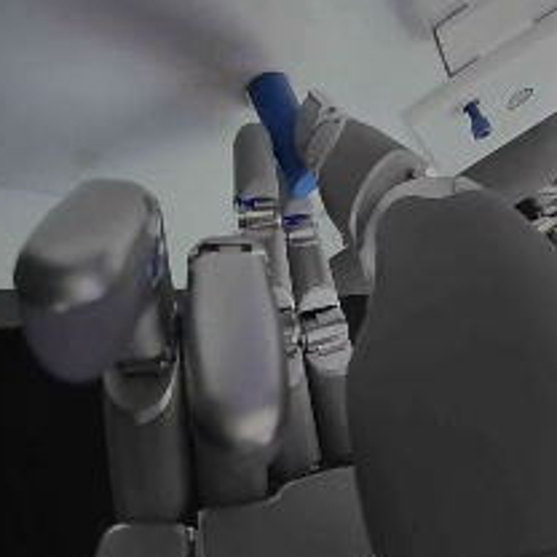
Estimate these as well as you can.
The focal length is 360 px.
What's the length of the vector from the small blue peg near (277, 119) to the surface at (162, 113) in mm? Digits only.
47
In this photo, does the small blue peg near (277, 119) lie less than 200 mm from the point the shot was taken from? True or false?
True
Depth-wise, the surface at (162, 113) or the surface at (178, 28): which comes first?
surface at (178, 28)
